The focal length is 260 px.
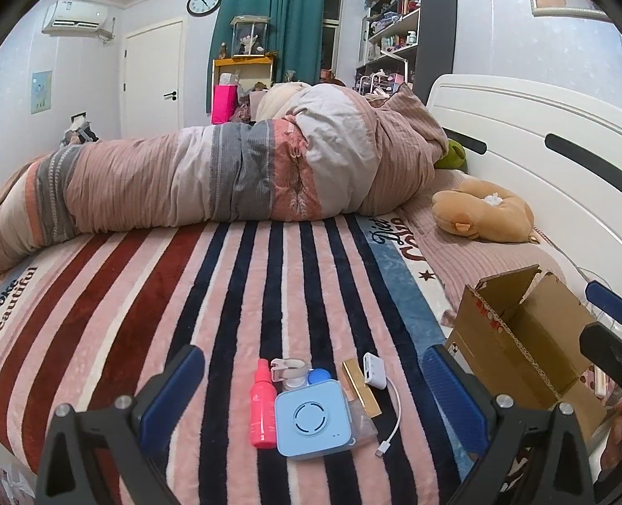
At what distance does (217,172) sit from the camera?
1.798 feet

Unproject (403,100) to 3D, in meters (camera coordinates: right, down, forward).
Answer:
(0.263, -0.447, 0.622)

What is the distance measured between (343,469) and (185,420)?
192 mm

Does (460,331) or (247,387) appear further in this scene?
(247,387)

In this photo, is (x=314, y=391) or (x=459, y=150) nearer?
(x=314, y=391)

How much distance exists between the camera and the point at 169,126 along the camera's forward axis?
2.54 m

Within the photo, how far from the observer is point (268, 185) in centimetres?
59.7

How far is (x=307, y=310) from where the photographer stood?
0.42 m

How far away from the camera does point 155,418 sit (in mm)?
59

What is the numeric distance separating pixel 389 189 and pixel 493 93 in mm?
746

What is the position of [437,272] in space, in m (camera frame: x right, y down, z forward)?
(0.271, 0.040, 0.506)

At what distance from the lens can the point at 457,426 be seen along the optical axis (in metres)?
0.07

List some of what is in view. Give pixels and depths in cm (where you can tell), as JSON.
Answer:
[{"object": "blue round case", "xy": [318, 377]}, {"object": "brown plush toy", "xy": [483, 211], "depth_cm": 48.5}, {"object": "gold bar-shaped box", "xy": [360, 386], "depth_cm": 28.7}, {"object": "white headboard", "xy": [547, 133]}, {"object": "pink spray bottle", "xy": [262, 407], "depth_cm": 24.5}, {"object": "tape dispenser", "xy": [288, 372], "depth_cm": 29.1}]

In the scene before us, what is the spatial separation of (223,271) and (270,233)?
0.18m

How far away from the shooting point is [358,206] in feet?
2.28

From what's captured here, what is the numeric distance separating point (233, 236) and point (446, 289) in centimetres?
48.4

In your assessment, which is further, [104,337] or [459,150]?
[459,150]

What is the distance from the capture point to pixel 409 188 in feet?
2.15
